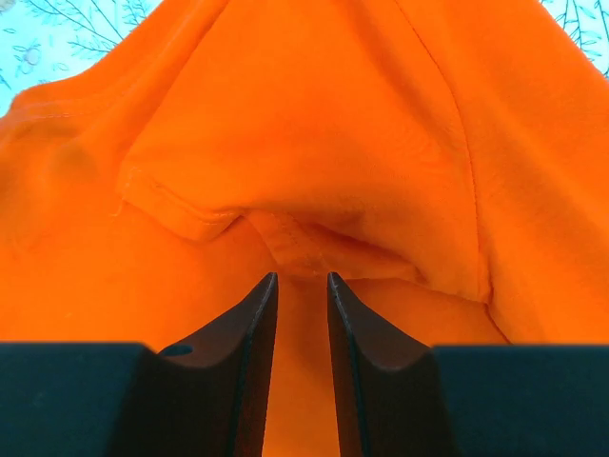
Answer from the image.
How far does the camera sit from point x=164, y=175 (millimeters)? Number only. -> 180
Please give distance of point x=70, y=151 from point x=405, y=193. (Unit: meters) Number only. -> 0.174
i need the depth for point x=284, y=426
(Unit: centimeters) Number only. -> 17.3
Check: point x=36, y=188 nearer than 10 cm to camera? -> No
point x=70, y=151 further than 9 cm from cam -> Yes
